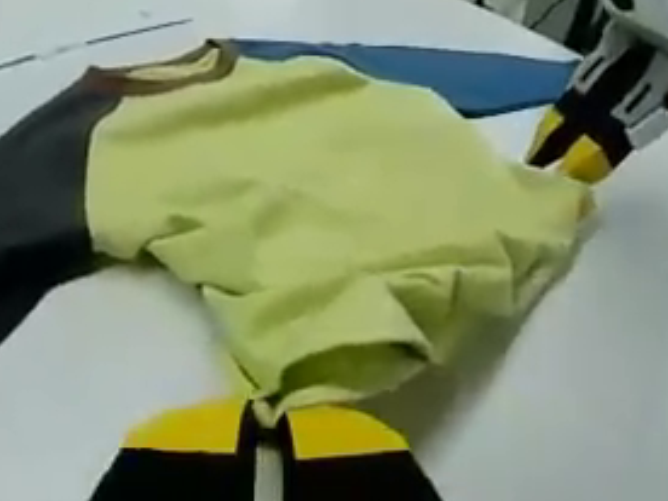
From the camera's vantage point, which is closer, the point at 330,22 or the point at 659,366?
the point at 659,366

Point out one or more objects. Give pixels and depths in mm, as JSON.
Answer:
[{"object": "yellow shirt", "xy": [308, 209], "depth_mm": 268}]

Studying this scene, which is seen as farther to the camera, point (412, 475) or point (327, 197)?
point (327, 197)

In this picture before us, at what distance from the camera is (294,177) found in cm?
28.9

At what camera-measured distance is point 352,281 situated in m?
0.208

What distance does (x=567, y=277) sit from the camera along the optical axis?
0.287 meters

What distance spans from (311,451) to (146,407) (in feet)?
0.384

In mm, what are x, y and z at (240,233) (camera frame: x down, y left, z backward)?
(-8, 45, -244)

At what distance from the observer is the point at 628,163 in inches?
16.18

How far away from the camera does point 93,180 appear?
0.873 feet

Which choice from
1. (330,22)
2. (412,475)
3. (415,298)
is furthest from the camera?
(330,22)

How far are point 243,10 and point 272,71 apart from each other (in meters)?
0.189

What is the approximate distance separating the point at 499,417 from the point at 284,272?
0.389 ft

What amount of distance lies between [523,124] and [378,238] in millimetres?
247

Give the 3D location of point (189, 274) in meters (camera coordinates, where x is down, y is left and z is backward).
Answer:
(0.012, 0.066, -0.228)

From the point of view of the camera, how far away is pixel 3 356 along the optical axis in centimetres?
18.3

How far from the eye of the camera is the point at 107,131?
0.980ft

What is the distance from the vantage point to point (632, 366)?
24.4 cm
